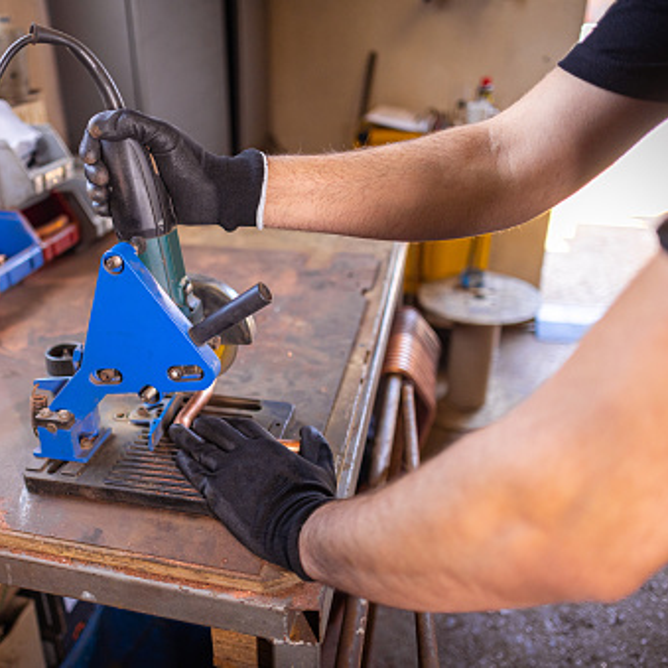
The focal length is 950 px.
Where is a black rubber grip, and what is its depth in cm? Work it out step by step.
Pixel: (136, 192)
Opposite edges: (119, 142), (152, 237)
Span in pixels = √((152 - 119)² + (237 - 142)²) = 101 px
Real span ≈ 10.3 cm
Depth = focal length × real span / span in pixels = 950 × 10.3 / 101 = 96.9 cm
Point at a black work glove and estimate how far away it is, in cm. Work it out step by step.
Pixel: (180, 170)
Opposite edges: (85, 134), (261, 200)
Span in pixels = √((261 - 85)² + (200 - 134)²) = 188 px
Real span ≈ 20.9 cm
Depth = focal length × real span / span in pixels = 950 × 20.9 / 188 = 105.6 cm
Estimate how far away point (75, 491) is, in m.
1.036
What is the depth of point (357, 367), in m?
1.272
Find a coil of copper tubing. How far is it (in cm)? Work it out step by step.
Pixel: (410, 347)
Opposite edges: (406, 308), (430, 395)
Span in pixels = √((430 - 406)² + (395 - 308)²) = 90 px
Real span ≈ 15.4 cm
Depth = focal length × real span / span in pixels = 950 × 15.4 / 90 = 162.6 cm
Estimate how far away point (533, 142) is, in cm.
111.1
